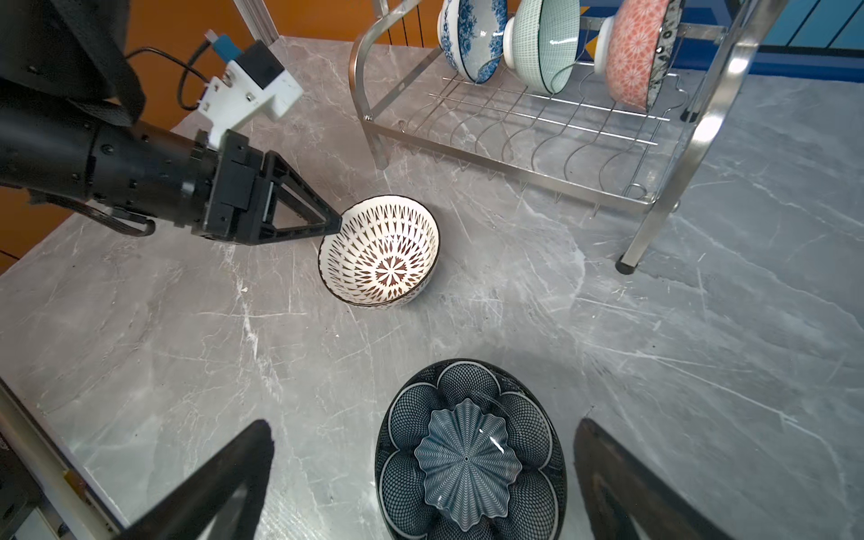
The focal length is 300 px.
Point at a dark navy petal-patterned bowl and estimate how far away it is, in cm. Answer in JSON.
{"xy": [469, 453], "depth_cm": 22.5}
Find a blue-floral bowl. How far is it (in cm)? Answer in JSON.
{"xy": [471, 37], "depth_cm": 40.6}
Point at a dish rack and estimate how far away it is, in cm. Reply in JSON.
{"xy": [699, 140], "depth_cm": 19.0}
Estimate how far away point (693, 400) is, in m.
0.23
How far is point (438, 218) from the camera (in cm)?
35.9
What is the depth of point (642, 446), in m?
0.22
